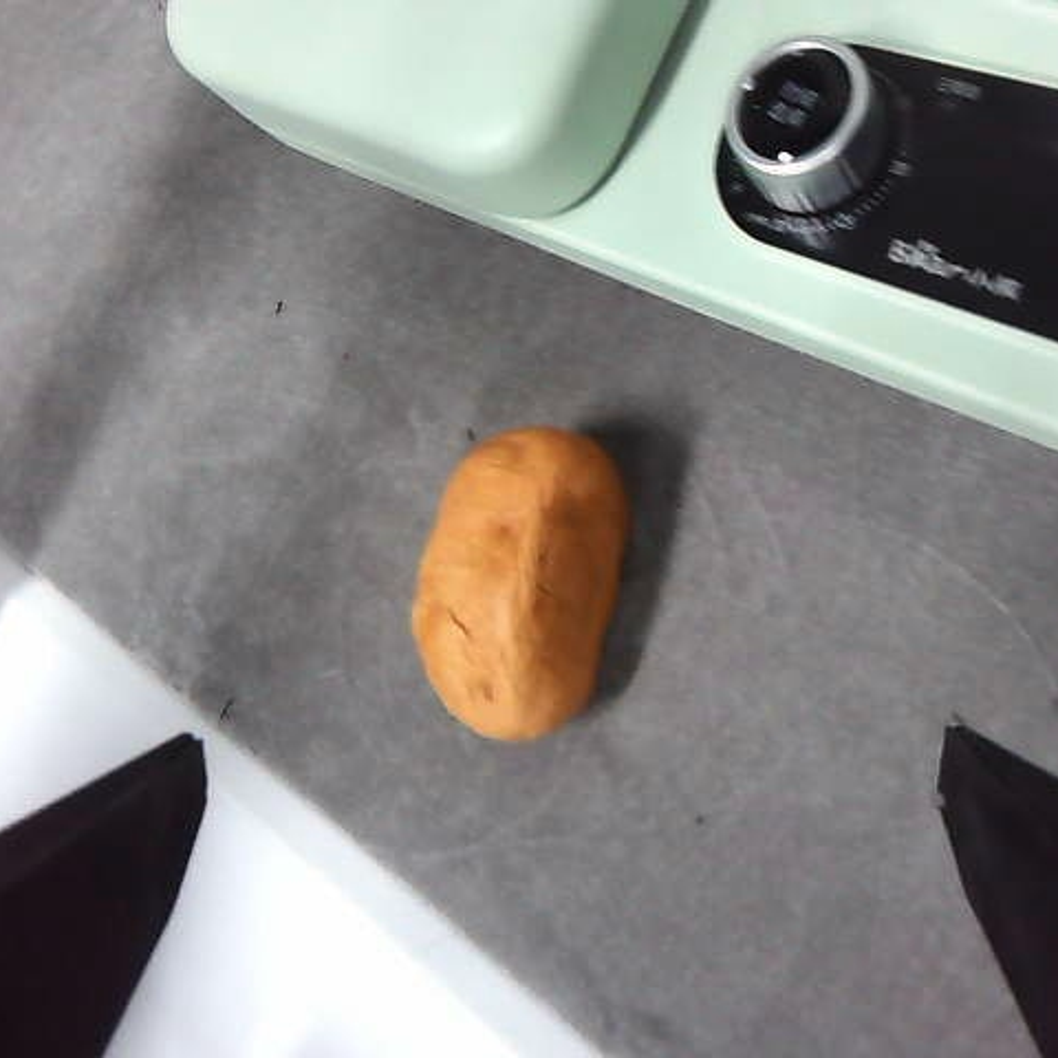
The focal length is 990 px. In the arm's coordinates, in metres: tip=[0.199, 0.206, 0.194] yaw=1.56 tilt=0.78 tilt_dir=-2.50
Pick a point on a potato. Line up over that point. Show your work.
Potato: pixel (521, 563)
Going straight down, the gripper lands at: (898, 760)
Error right in the picture: about -0.085 m
Error up in the picture: about 0.052 m
Picture right, in the arm's axes = (cos(yaw), sin(yaw)) = (cos(1.56), sin(1.56)) = (0.011, 1.000)
Picture up, in the arm's axes = (-sin(yaw), cos(yaw)) = (-1.000, 0.011)
Move = error right * picture right + error up * picture up = -0.085 * (0.011, 1.000) + 0.052 * (-1.000, 0.011) = (-0.053, -0.084) m
Target = tip + move = (0.199, 0.206) + (-0.053, -0.084) = (0.146, 0.122) m
Length of the move = sqrt((-0.053)^2 + (-0.084)^2) = 0.099 m
Already lined up (within 0.02 m)? 0.099 >= 0.02, so no
